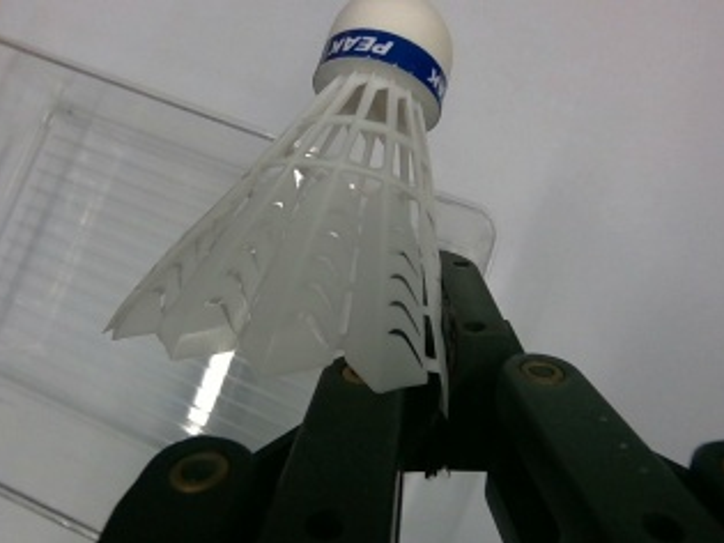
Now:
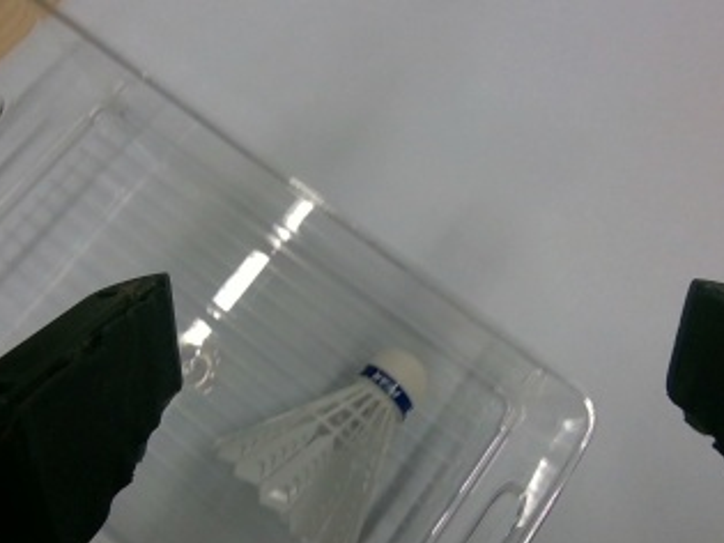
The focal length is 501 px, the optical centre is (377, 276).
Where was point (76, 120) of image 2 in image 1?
[35, 129]
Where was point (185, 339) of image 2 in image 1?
hidden
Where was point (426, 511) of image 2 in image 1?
hidden
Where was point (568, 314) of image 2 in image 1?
[501, 173]
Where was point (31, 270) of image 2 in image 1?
[40, 266]
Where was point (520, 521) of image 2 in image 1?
hidden
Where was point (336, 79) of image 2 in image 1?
[246, 23]
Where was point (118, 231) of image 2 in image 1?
[100, 213]
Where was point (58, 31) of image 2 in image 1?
out of view
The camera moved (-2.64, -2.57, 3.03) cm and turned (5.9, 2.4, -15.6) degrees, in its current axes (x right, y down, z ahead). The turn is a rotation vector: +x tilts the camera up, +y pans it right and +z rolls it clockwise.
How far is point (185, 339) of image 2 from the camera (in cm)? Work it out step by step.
Same point in image 1: hidden, so can't triangulate
Depth ~ 22.2 cm
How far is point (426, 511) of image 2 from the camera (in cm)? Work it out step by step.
Same point in image 1: hidden, so can't triangulate
Depth ~ 20.6 cm
